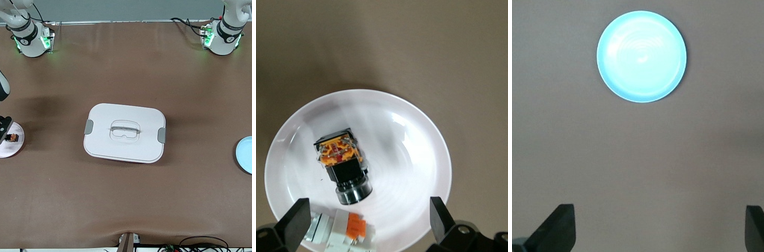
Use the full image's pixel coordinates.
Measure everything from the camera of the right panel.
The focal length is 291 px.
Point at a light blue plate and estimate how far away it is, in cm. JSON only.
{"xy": [642, 57], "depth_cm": 60.2}
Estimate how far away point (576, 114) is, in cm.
63.9
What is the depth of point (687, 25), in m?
0.593
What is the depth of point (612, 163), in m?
0.654
